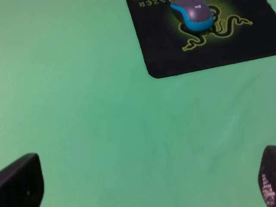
Along the tool's pointing axis, how far past the tip is the mouse at (194, 14)? Reply in plain English.
Close to 40.2 centimetres.
Relative to the hand, does the mouse at (194, 14) fall on the left or right? Reply in plain English.
It's right for the mouse at (194, 14).
